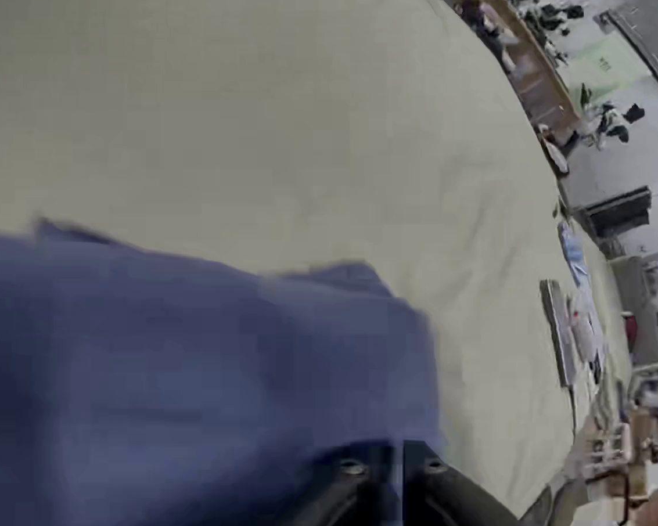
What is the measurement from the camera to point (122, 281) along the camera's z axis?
0.356ft

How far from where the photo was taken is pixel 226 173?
0.158 m

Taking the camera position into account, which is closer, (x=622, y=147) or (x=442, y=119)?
(x=442, y=119)

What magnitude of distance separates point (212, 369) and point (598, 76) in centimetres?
549.9

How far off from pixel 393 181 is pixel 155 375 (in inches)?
8.15

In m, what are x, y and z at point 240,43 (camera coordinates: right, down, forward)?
(-0.065, -0.148, 0.191)

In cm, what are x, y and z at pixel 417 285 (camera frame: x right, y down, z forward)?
(6.1, 1.6, 22.3)

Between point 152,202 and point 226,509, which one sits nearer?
point 226,509

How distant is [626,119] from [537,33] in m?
2.280

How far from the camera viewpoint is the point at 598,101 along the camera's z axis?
2782mm

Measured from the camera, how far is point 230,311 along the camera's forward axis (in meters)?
0.108

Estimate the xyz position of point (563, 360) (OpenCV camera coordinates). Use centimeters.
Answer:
(32.8, 13.3, 37.0)

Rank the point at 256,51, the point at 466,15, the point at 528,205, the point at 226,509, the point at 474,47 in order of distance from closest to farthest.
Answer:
the point at 226,509
the point at 256,51
the point at 528,205
the point at 474,47
the point at 466,15

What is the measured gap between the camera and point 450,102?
0.383 m

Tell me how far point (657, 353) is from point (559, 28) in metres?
3.892

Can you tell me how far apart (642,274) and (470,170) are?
347.5cm

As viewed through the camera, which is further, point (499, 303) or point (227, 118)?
point (499, 303)

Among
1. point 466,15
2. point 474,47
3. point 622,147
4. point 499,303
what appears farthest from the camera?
point 466,15

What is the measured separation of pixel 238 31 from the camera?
0.194 m

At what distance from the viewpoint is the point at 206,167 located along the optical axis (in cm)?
15.1

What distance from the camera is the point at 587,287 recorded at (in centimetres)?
65.5

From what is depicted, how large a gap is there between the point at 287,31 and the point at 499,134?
42.1cm

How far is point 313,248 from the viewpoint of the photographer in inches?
6.94
